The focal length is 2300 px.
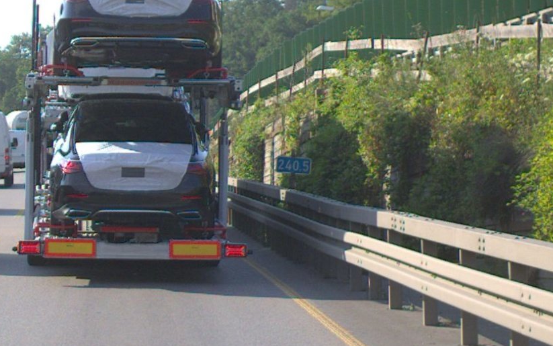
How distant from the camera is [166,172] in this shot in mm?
24708

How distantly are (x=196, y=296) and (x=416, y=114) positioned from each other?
26.2ft

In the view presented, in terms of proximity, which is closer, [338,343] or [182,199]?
[338,343]

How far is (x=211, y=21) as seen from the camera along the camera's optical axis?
24.8 meters

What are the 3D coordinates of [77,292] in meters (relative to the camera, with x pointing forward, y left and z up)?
(23.93, 2.07, -1.24)

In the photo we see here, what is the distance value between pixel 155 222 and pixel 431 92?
692 centimetres

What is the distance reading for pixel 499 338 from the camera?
59.9ft

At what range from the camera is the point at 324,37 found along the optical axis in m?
48.1

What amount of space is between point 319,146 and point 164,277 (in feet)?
53.7

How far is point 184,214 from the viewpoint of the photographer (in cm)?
2474

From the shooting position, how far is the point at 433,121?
29363 millimetres

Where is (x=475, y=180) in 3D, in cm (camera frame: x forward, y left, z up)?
(2705, -231, -8)

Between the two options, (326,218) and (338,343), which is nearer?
(338,343)

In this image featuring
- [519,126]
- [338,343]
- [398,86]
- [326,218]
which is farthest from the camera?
[398,86]

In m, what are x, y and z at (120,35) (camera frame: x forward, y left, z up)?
(24.54, 1.66, 1.46)

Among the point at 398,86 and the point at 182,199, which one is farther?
the point at 398,86

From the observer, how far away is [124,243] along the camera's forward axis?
2496 centimetres

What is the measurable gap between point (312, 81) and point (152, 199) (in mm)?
25519

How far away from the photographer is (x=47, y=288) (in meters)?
24.8

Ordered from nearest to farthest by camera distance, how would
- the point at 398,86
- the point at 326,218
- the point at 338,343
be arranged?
the point at 338,343
the point at 326,218
the point at 398,86

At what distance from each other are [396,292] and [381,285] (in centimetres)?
140

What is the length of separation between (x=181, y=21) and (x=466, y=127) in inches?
143

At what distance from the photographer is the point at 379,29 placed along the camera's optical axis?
4283cm
